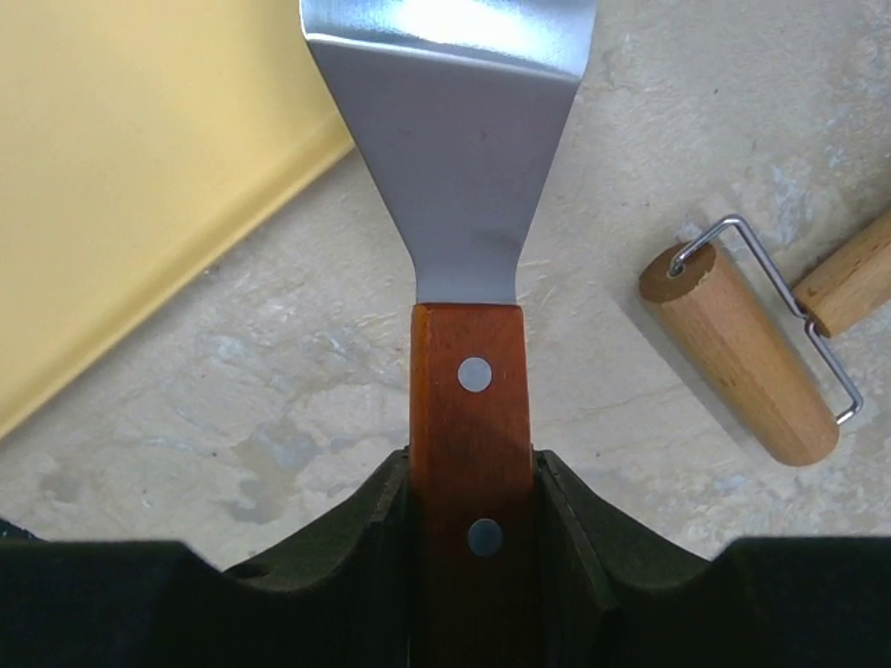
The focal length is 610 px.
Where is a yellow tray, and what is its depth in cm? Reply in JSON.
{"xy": [109, 128], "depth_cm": 16.3}
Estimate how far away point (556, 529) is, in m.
0.093
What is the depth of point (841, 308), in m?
0.211
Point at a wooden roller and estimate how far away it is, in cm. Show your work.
Location: (703, 302)
Edge pixels: (710, 382), (776, 328)
Apparent size = sqrt((776 - 710)**2 + (382 - 328)**2) = 85 px
Physical size ~ 2.9 cm
Depth = focal length * physical size / apparent size = 610 * 2.9 / 85 = 20.8 cm
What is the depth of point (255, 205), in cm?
17.8
